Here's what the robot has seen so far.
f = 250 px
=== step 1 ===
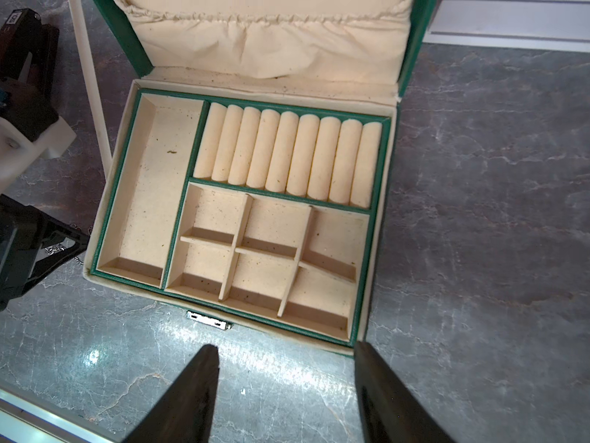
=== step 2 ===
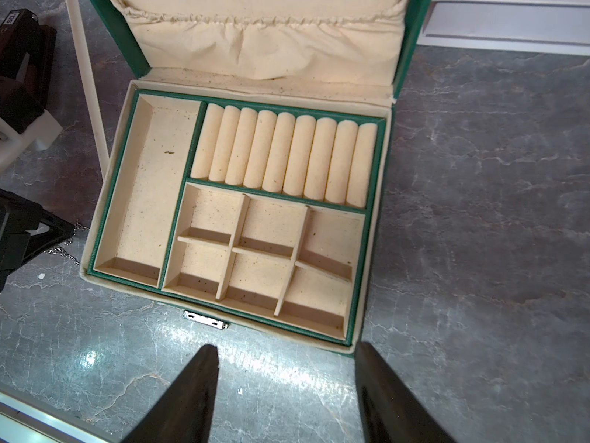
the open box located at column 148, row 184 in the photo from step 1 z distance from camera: 22 cm
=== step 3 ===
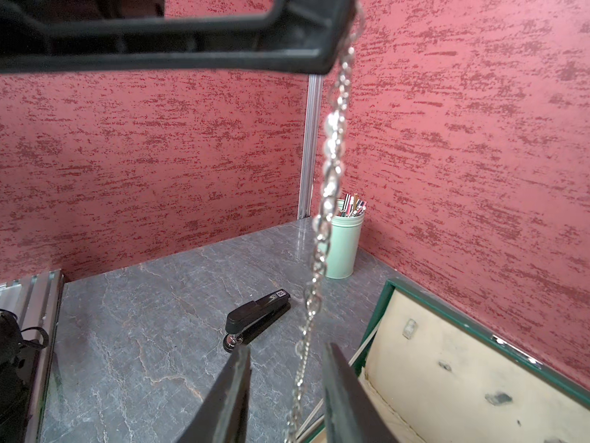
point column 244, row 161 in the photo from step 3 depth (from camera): 75 cm
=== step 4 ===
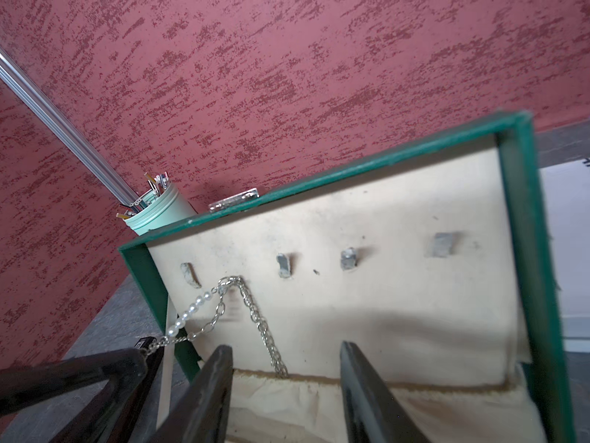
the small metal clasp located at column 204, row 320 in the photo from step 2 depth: 19 cm
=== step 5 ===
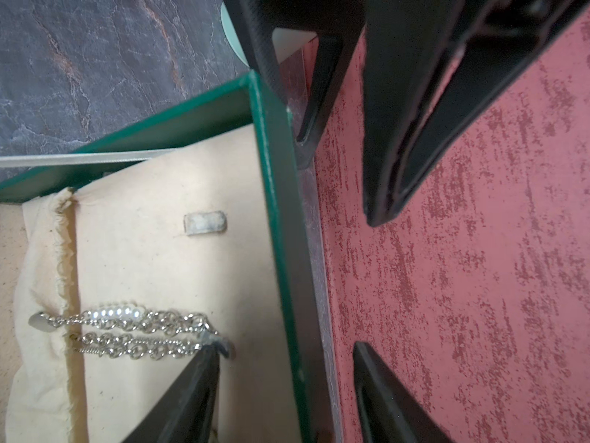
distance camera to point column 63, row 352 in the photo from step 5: 11 cm
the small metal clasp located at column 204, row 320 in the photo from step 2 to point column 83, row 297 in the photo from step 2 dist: 18 cm
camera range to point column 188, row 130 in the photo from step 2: 22 cm
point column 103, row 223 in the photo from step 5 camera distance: 12 cm
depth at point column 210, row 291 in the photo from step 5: 10 cm
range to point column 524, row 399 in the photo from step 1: 21 cm
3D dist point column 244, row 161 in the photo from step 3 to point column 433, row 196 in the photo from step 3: 52 cm
